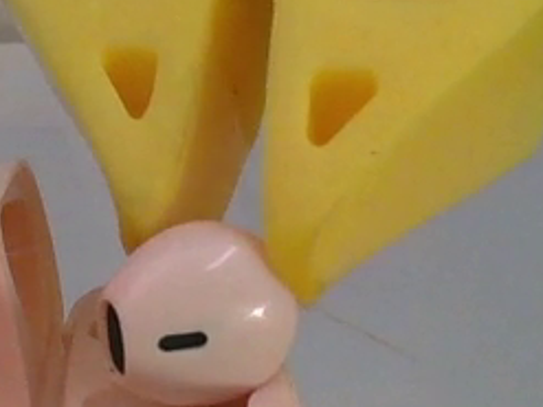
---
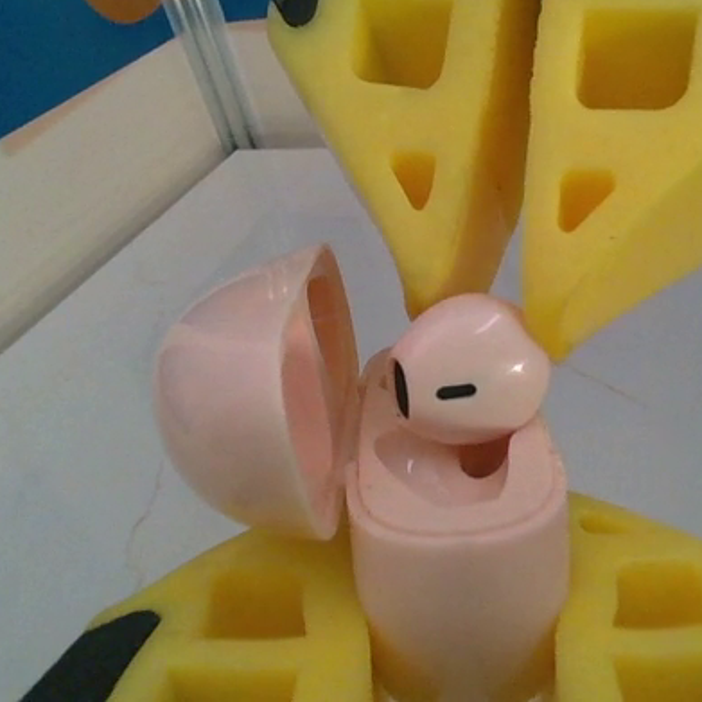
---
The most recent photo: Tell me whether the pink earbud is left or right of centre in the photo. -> right
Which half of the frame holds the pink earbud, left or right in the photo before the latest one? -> left
